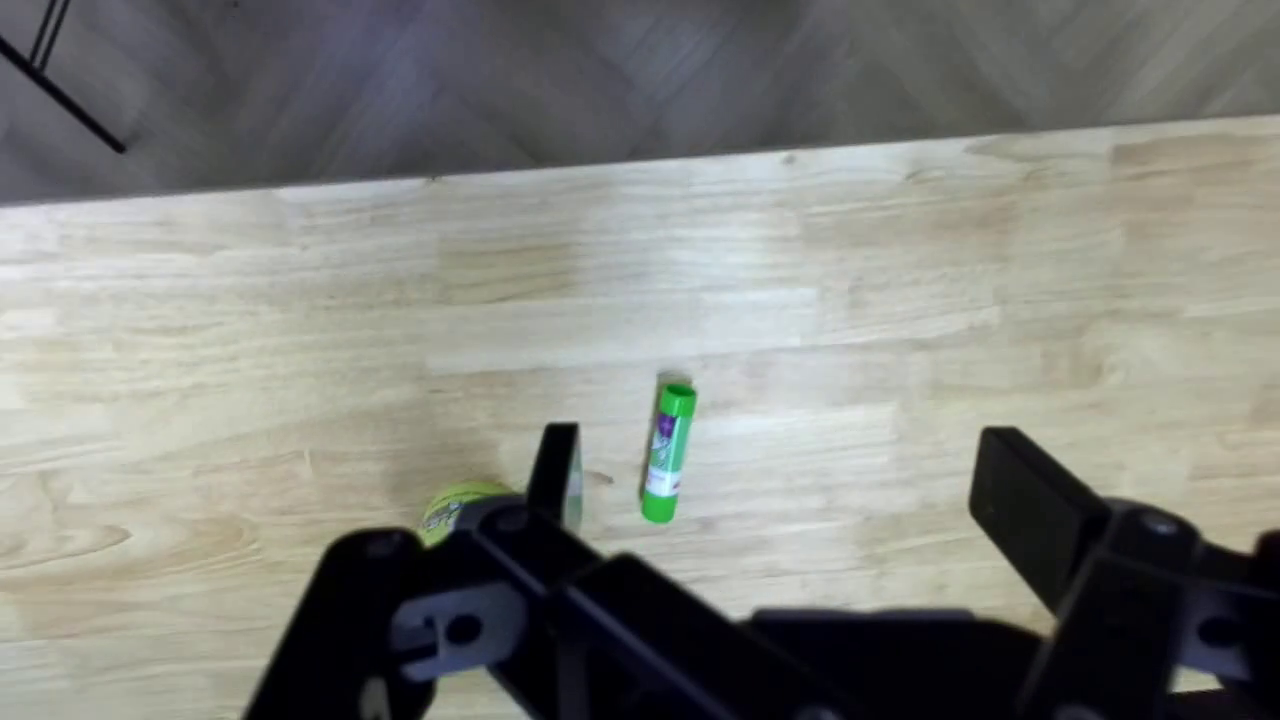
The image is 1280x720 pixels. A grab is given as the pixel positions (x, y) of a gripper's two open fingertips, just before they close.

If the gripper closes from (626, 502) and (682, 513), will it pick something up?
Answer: No

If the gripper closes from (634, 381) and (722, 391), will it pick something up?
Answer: No

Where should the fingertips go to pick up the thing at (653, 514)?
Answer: [[636, 445], [695, 452]]

